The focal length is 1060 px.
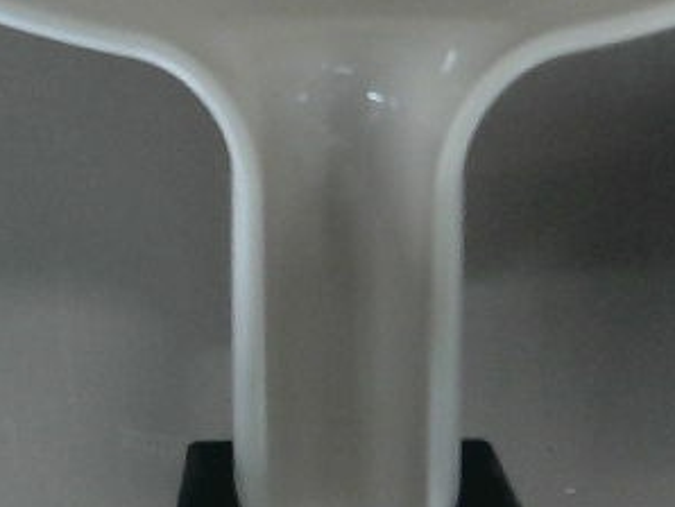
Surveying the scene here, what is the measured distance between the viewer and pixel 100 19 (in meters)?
0.141

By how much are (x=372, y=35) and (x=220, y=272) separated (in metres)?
0.077

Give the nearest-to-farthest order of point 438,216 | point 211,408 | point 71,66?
point 438,216
point 71,66
point 211,408

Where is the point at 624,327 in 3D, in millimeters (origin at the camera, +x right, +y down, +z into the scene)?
(58, 15, 220)

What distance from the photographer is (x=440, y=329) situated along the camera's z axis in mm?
147

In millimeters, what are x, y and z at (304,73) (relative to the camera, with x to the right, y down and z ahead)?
(-5, -25, 149)

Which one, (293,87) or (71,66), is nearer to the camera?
(293,87)

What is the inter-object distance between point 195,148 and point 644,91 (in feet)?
0.283

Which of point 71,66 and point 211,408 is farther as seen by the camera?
point 211,408

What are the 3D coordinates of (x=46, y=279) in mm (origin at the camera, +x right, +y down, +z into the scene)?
(-59, 5, 212)

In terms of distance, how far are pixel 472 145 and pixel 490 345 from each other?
0.042 meters

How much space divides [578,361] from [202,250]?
0.264 ft

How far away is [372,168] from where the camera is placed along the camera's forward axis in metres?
0.150

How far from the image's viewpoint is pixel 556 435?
22.7 centimetres

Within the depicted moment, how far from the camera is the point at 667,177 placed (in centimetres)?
21.1

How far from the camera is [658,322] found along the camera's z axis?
0.220 m

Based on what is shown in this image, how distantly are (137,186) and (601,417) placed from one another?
107 millimetres

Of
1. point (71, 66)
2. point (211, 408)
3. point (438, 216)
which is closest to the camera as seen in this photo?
point (438, 216)

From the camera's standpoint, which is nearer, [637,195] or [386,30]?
[386,30]

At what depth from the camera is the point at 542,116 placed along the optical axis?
20.6 cm

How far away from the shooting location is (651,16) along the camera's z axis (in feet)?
0.463

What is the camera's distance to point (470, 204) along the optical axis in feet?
0.691

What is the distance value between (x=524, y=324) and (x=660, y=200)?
36 millimetres
